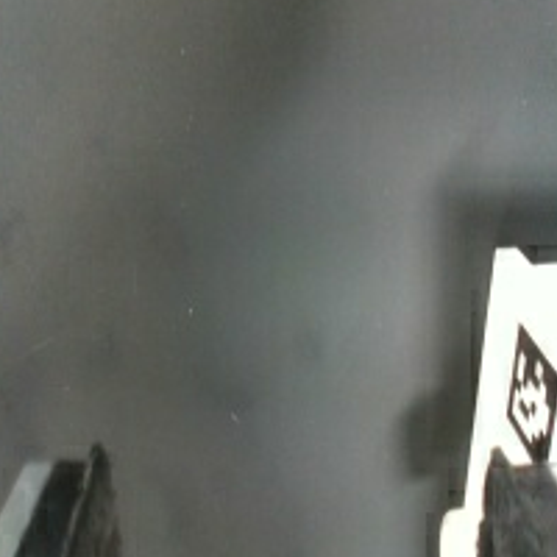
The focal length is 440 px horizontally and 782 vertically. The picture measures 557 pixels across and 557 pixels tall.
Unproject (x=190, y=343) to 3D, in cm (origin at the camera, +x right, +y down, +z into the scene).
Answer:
(-3.0, 1.3, 15.0)

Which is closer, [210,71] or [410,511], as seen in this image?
[210,71]

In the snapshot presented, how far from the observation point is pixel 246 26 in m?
0.129

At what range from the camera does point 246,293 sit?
148 millimetres

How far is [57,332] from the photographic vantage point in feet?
0.473

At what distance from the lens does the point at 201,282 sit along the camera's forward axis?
0.145m

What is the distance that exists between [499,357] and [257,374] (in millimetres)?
82

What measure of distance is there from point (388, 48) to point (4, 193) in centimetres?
11.9

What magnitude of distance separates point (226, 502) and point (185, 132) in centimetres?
8.0

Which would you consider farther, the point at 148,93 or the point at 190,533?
the point at 190,533

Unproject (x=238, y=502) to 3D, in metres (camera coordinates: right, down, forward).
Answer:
(-0.015, 0.047, 0.166)

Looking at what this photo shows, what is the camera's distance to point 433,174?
145mm

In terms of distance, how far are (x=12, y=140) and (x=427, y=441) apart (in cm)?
15.2

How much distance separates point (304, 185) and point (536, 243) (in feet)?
0.272

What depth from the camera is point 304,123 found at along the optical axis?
5.39 inches

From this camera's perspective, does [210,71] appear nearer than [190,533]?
Yes

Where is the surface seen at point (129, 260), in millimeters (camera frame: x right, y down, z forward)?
(-48, -3, 141)

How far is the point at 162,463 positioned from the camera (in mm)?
159

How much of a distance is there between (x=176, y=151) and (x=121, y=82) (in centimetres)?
1.9

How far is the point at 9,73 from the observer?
0.412ft

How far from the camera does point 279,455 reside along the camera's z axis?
0.536ft
